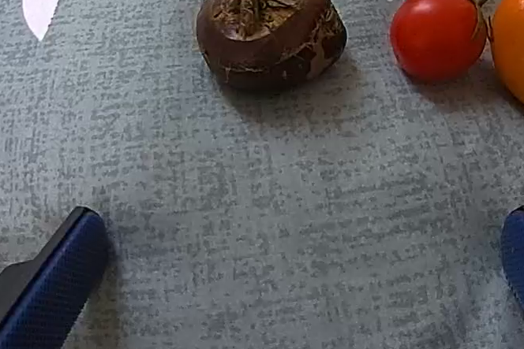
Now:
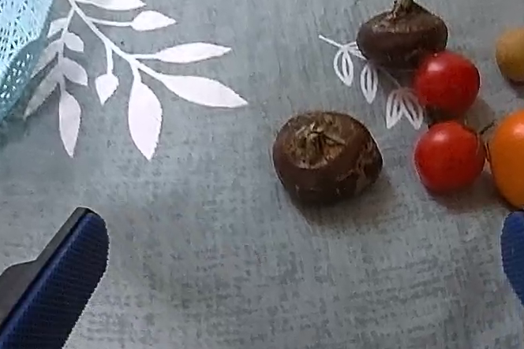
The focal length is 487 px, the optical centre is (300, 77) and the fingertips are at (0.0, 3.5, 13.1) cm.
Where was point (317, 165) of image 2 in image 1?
[255, 37]
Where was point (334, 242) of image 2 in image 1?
[280, 148]
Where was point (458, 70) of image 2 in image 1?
out of view
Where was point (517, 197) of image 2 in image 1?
out of view
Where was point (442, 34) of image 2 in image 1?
out of view
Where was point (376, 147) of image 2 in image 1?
[338, 18]
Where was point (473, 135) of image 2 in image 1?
[470, 5]
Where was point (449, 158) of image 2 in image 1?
[437, 35]
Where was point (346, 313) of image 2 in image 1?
[298, 256]
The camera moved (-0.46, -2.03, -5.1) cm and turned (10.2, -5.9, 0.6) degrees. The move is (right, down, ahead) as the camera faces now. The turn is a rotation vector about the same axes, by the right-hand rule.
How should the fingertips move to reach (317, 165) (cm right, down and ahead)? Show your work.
Same point in image 1: (255, 37)
Lens distortion: small
With the camera's turn undone = (255, 37) rotated by (-10.2, 5.9, -0.6) degrees = (305, 124)
Shift in y = 124 − 165 = -41 px
Pixels from centre = 124 − 77 = 47 px
Depth = (focal length × move down − pixels from centre × move ahead) ÷ shift = (487 × (-2.03) − 47 × (-5.1)) ÷ (-41) = (-988.61 − (-239.7)) ÷ (-41) = -748.91 ÷ (-41) = 18.3 cm
Right of the camera = (x − centre x) × depth ÷ focal length = (317 − 300) × 18.3 ÷ 487 = 0.6 cm
Down from the camera = (y − centre y) × depth ÷ focal length = (165 − 77) × 18.3 ÷ 487 = 3.3 cm
From the fingertips = (right, down, depth) − fingertips = (0.6, 3.3, 18.3) − (0.0, 3.5, 13.1) = (0.6, -0.2, 5.2) cm
Between the fingers? no
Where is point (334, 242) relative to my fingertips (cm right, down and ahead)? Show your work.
Same point in image 1: (280, 148)
Lens distortion: small
With the camera's turn undone = (280, 148) rotated by (-10.2, 5.9, -0.6) degrees = (332, 240)
Shift in x = 332 − 334 = -2 px, too small to triangulate
Depth ≈ 16.9 cm
Right of the camera ≈ 1.2 cm
Down from the camera ≈ 6.0 cm
From the fingertips = (right, down, depth) − fingertips = (1.2, 6.0, 16.9) − (0.0, 3.5, 13.1) = (1.2, 2.5, 3.8) cm
Between the fingers? no
